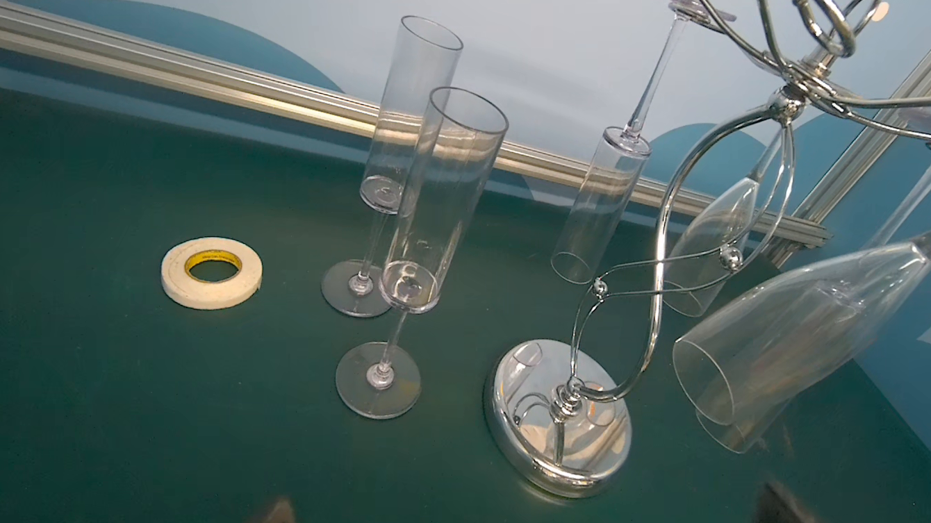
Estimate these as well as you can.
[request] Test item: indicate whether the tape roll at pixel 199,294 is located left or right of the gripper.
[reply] Left.
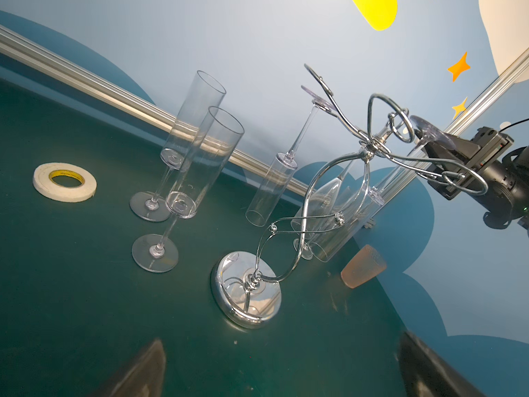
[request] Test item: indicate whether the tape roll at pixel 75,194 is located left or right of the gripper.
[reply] Left.
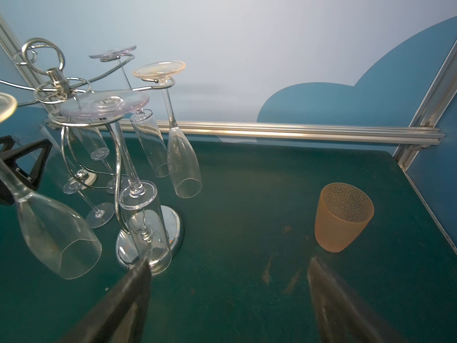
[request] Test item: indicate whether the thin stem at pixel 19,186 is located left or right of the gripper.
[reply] Left.
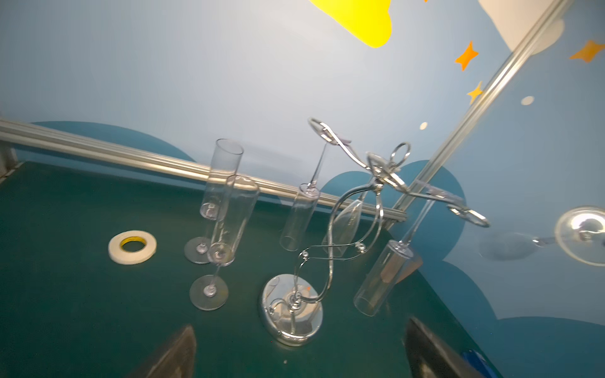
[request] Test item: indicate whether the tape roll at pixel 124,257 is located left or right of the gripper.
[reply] Left.
